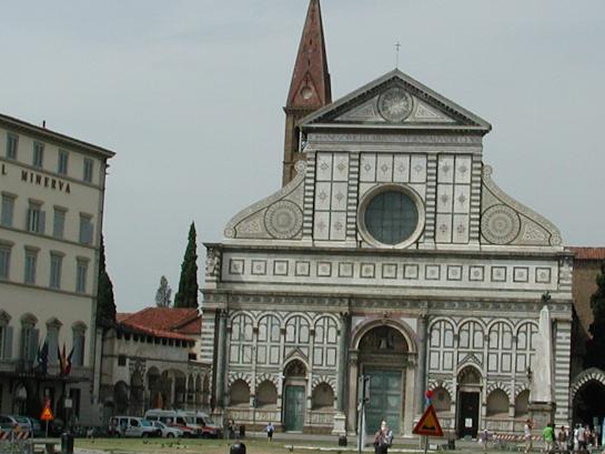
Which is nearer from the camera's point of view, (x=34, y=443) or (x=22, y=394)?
(x=34, y=443)

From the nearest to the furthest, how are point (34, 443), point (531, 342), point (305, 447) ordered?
point (34, 443) < point (305, 447) < point (531, 342)

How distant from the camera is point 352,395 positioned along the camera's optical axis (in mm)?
78494

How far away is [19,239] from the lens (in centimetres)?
7047

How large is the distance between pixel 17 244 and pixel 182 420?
1204 centimetres

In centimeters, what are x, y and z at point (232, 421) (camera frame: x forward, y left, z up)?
(7826, 355, -993)

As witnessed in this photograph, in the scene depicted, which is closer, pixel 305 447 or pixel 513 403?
pixel 305 447

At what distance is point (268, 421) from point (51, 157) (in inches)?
688

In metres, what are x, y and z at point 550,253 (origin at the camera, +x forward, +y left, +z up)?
(78.24, -12.83, -1.39)

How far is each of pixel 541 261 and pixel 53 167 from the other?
2523 centimetres

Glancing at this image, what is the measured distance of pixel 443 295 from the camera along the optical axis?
78672mm

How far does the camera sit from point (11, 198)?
7001cm

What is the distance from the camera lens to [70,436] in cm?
4467

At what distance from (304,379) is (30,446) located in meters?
43.9

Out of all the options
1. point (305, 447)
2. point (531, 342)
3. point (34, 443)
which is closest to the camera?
point (34, 443)

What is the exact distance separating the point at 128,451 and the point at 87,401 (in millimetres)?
27135

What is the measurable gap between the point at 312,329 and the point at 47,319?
14.3m

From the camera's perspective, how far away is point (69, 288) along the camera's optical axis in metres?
74.4

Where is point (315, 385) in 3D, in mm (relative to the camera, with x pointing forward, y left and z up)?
(79034, -706, -8228)

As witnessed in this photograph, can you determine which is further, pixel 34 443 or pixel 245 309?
pixel 245 309

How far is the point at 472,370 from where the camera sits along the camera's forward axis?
256 ft

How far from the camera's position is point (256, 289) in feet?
262

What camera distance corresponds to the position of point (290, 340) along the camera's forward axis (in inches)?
3125
